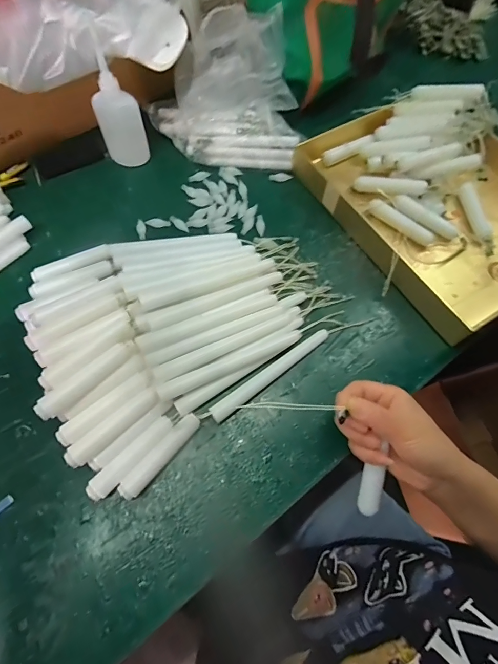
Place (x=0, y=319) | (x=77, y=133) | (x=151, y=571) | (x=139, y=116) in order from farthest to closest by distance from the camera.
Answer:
(x=77, y=133)
(x=139, y=116)
(x=0, y=319)
(x=151, y=571)

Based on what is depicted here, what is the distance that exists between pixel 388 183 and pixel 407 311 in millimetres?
169

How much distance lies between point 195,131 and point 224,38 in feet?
0.347

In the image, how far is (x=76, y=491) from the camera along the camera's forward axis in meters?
0.332

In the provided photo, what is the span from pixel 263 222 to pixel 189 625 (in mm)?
916

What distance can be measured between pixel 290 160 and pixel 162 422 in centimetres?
37.6

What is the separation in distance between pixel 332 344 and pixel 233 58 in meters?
0.379

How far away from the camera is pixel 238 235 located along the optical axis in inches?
17.58

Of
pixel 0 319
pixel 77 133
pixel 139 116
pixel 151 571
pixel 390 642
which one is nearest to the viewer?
pixel 390 642

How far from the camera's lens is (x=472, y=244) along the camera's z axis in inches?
17.78

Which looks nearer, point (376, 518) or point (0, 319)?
point (0, 319)

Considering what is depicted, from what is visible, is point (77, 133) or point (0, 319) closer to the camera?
point (0, 319)

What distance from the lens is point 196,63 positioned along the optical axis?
455 mm

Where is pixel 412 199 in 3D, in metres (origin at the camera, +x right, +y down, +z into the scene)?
(0.208, -0.168, 0.452)

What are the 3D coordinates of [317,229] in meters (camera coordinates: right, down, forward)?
(0.089, -0.133, 0.462)

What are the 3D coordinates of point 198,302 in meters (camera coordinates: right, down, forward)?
(-0.054, -0.032, 0.383)

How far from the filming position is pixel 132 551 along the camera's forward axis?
0.314 m

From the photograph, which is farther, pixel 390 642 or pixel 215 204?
pixel 215 204

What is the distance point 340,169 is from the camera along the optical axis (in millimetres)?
493

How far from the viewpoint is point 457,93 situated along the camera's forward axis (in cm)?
46.5

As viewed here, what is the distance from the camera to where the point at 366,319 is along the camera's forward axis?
0.410 m

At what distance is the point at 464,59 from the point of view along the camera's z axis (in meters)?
0.615

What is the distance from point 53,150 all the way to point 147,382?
37.4 centimetres
